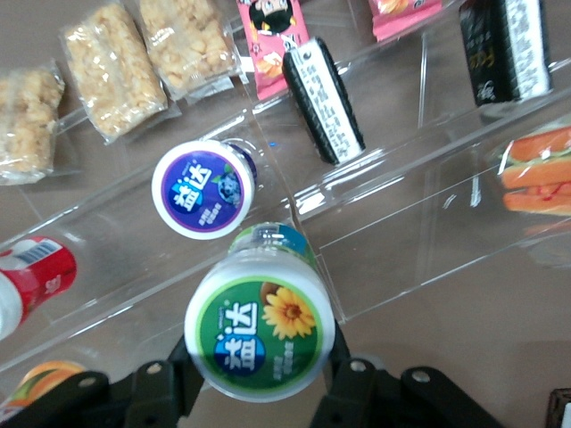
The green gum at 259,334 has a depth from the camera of 12.1 cm.
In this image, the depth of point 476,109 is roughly 25.3 cm.
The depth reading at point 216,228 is 19.2 cm.
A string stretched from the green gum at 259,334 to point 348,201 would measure 25.8 cm.
